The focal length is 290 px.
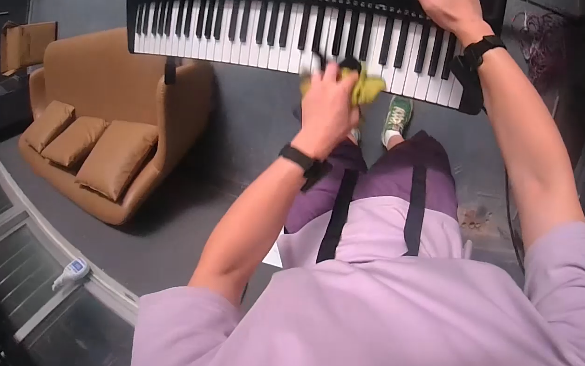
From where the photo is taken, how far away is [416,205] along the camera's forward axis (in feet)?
1.665

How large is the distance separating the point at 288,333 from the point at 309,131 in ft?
0.981

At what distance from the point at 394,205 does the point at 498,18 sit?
0.397m

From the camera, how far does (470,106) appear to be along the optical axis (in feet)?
1.460

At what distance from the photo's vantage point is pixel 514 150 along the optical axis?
0.259 metres

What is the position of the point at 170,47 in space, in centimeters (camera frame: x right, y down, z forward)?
(-32.5, -32.7, 62.1)

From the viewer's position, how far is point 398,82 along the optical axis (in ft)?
1.583

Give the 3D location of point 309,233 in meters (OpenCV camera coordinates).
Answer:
(0.032, 0.098, 0.553)

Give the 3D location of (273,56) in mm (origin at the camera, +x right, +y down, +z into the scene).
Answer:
(-44, -254, 542)

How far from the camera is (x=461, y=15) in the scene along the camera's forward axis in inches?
12.24

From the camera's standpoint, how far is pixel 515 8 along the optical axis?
0.925 m

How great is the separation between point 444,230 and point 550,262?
29.7 cm

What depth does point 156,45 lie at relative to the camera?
634 mm

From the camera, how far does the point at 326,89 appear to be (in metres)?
0.444

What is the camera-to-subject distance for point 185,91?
53.57 inches
